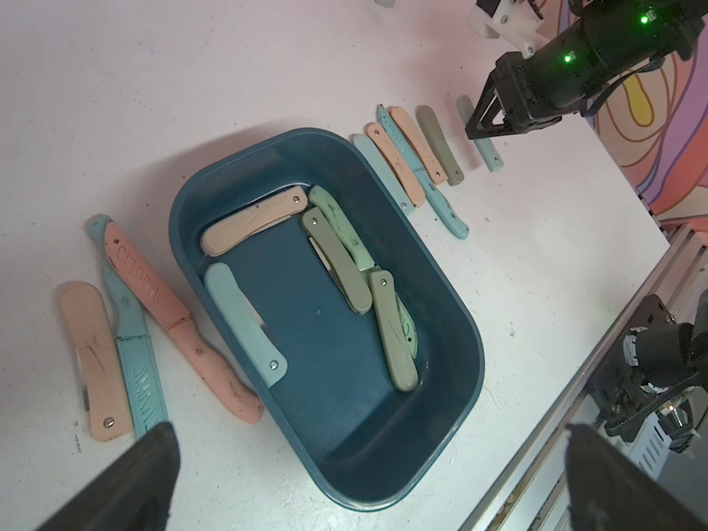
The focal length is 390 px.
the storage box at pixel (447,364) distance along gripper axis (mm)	184
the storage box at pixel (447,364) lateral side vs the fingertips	right
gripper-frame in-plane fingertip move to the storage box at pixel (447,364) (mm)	right: 70 and down: 161
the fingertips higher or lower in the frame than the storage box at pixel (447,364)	lower
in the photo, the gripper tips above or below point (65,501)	above
